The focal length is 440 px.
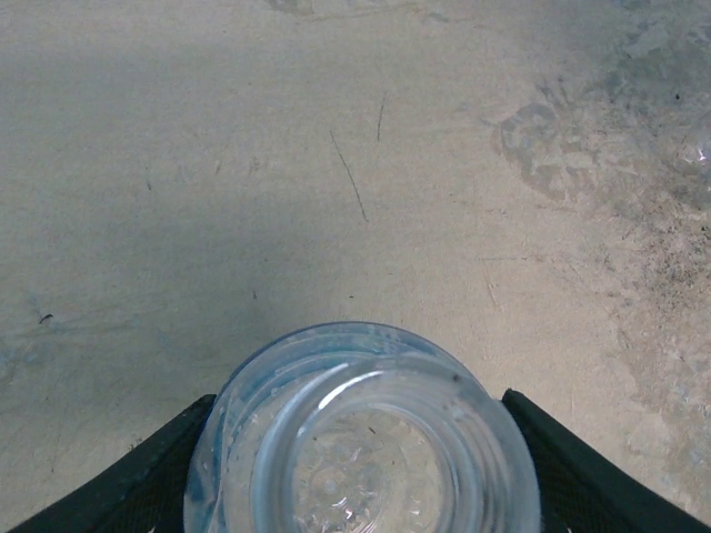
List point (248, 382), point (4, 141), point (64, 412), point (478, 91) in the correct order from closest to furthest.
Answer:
point (248, 382)
point (64, 412)
point (4, 141)
point (478, 91)

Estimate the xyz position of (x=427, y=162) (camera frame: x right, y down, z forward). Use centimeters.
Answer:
(4.1, -6.2, 25.9)

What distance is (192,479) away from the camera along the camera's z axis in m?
0.072

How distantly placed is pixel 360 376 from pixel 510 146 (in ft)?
0.771

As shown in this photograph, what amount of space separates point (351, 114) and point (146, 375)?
7.32 inches

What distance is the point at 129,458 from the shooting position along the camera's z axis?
0.067 meters

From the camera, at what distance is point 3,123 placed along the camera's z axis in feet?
0.801

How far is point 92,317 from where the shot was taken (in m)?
0.205

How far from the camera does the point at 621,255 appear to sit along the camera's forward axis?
9.63 inches

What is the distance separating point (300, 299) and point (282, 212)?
51 mm

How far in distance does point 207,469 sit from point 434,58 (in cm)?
29.5

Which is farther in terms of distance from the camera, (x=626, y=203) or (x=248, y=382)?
(x=626, y=203)

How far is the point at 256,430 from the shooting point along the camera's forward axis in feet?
0.244

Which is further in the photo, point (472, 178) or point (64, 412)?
point (472, 178)

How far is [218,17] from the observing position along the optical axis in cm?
29.3

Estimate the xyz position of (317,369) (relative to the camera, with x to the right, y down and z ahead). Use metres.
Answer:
(-0.007, 0.019, 0.080)

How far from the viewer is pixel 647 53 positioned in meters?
0.318

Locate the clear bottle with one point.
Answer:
(361, 455)
